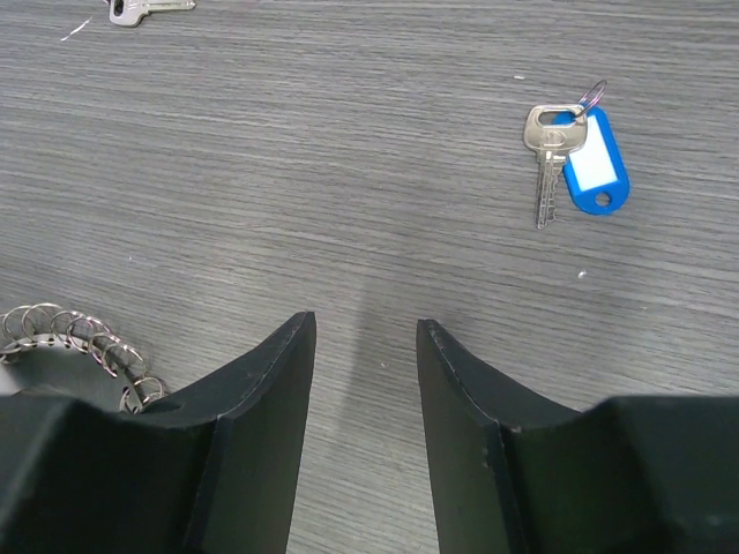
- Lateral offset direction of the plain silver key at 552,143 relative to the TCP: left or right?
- right
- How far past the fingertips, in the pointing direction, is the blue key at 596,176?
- 0.067 m
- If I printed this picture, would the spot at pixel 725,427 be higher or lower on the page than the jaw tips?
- lower
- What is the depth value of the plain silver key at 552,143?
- 0.189 m
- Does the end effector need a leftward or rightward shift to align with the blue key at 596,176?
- right
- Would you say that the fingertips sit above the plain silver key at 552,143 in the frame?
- no
